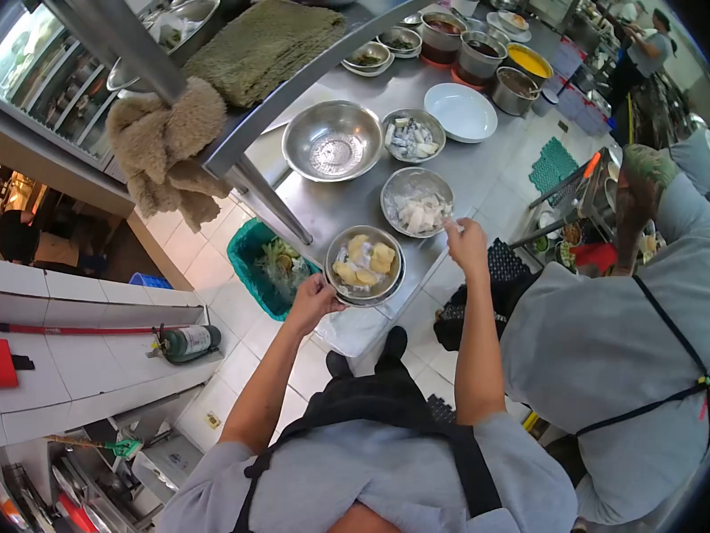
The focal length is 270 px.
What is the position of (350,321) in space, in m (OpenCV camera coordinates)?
(-0.019, 0.223, 1.083)

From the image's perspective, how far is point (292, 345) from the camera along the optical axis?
491 mm

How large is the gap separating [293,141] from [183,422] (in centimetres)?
171.3

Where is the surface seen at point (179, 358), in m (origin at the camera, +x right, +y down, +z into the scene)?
(-0.821, 0.439, 1.038)

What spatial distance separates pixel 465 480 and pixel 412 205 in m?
0.55

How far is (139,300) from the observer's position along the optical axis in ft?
3.19

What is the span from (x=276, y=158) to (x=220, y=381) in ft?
4.29

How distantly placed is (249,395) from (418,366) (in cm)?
110.0

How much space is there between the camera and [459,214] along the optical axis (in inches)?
56.70

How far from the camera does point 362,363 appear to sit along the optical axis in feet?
4.44

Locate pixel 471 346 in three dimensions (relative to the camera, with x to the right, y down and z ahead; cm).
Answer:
(20.4, 13.8, 42.9)

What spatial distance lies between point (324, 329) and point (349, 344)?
12.6cm

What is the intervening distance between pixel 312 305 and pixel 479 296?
1.030 feet

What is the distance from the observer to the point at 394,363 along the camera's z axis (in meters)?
1.28

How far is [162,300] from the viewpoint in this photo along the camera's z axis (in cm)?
112.6

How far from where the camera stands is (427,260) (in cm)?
66.2

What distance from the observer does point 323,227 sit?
2.179 ft

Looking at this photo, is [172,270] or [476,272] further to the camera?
[172,270]

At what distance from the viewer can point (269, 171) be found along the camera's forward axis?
68.2 cm
